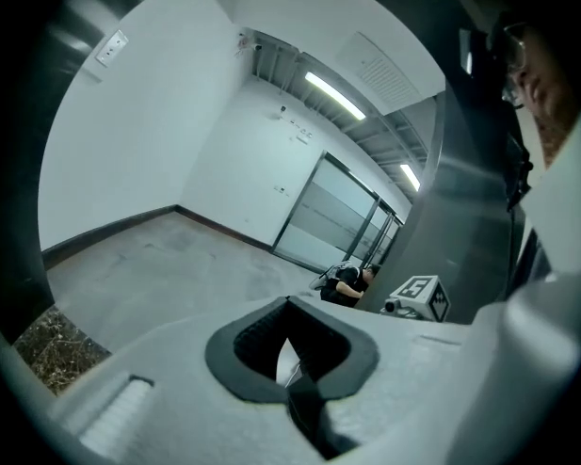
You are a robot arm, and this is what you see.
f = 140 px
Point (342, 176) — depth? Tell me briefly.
About 10.7 ft.
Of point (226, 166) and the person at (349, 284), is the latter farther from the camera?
no
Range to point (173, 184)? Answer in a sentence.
It's about 6.4 ft away.
